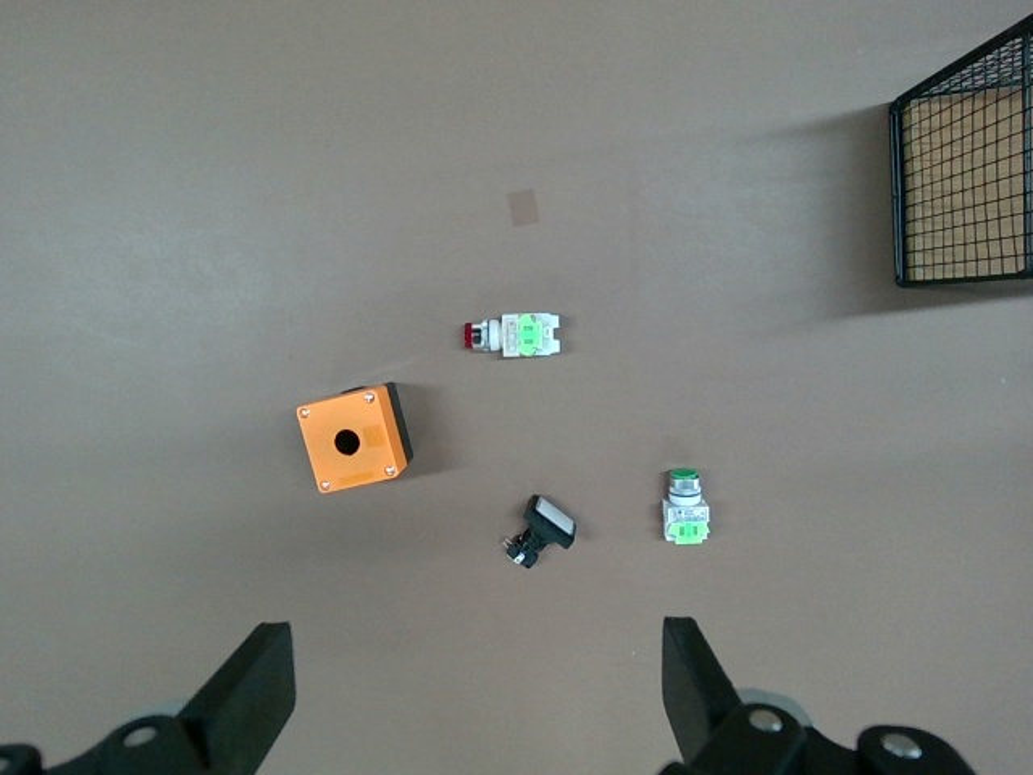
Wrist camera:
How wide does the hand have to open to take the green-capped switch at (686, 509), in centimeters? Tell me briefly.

A grasp on the green-capped switch at (686, 509) requires a jaw opening of about 4.1cm.

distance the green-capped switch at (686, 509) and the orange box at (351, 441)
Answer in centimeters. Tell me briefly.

The straight-line distance between the green-capped switch at (686, 509) and the orange box at (351, 441) is 29.9cm.

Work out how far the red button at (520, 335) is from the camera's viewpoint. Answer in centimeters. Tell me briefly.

From where the picture was taken, the red button at (520, 335) is about 53.9cm away.

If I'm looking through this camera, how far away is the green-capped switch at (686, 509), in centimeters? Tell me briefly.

In camera coordinates, the green-capped switch at (686, 509) has a depth of 55.4cm.

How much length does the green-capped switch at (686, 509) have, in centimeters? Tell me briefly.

In real life, the green-capped switch at (686, 509) is about 6.8cm long.

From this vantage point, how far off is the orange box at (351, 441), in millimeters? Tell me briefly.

Seen from the camera, the orange box at (351, 441) lies at a depth of 530mm.

